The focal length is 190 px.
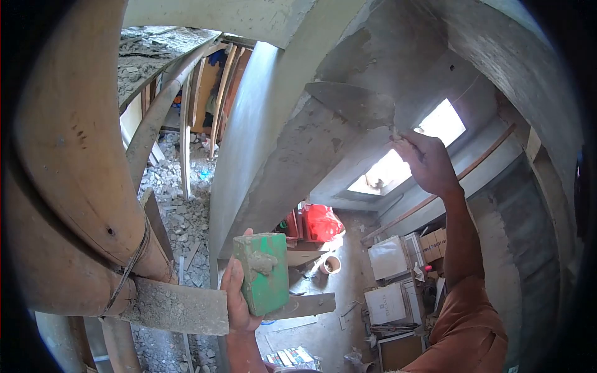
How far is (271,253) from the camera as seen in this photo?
269 mm

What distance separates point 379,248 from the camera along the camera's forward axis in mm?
3569

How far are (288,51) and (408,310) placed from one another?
2.87 meters

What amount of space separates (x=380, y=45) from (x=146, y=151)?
1.532 feet

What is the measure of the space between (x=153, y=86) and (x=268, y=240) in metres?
2.55

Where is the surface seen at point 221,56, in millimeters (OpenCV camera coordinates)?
(-849, -1531, 1629)

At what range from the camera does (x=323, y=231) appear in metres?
1.61

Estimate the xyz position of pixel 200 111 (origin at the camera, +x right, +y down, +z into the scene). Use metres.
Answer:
(-1.430, -1.210, 2.410)

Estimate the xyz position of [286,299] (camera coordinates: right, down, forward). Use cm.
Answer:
(-1.7, 17.4, 27.9)

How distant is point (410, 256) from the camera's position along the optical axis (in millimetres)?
2416

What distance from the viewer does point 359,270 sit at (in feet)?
8.56

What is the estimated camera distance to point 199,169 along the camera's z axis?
2.63 m

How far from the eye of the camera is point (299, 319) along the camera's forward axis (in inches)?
70.88

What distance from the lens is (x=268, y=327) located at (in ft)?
5.36

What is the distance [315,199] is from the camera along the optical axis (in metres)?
2.36
